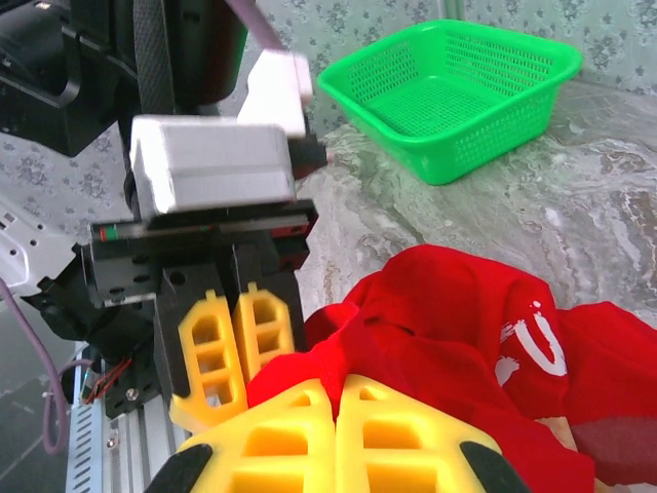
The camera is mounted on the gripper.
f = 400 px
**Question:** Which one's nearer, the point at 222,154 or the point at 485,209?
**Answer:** the point at 222,154

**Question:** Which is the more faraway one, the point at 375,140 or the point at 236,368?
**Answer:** the point at 375,140

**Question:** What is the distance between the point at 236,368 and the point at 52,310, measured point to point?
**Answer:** roughly 13.9 inches

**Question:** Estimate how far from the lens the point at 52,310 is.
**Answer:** roughly 15.9 inches

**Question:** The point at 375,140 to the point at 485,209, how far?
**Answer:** roughly 9.4 inches

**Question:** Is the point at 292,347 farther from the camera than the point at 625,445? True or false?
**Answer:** false

